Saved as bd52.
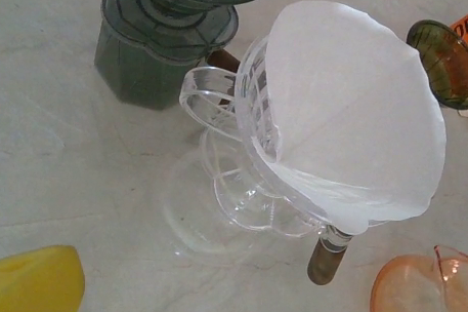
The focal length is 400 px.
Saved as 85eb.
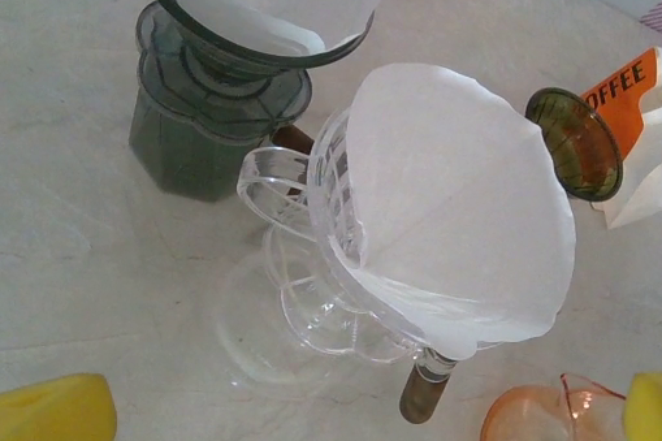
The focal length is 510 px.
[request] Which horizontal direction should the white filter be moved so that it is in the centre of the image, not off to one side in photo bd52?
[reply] left
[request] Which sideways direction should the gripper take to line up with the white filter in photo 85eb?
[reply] right
